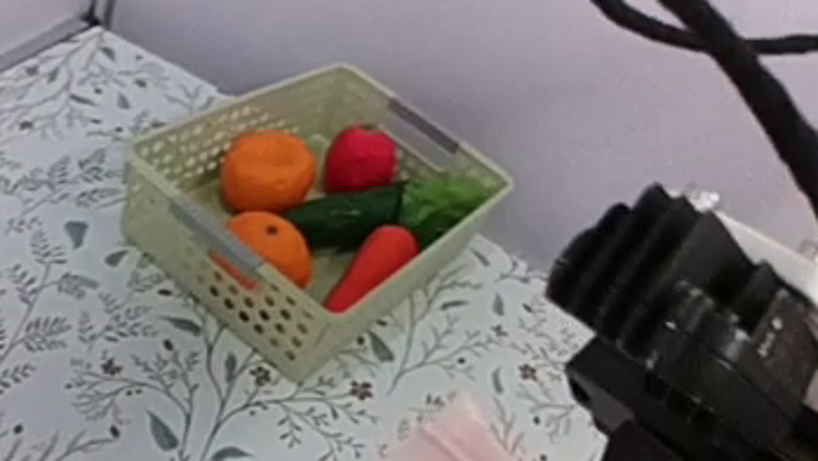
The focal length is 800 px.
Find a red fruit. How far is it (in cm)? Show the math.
Position in the image: (363, 156)
Edge pixels: (360, 128), (360, 189)
Span in the image = 189 − 128 = 61 px
Physical span ≈ 5.5 cm
Distance = focal length × physical span ÷ span in the image = 800 × 5.5 ÷ 61 = 72.1 cm
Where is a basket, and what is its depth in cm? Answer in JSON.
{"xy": [175, 210], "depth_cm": 53.8}
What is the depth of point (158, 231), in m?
0.576
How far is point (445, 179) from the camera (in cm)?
70.5
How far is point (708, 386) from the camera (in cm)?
10.4
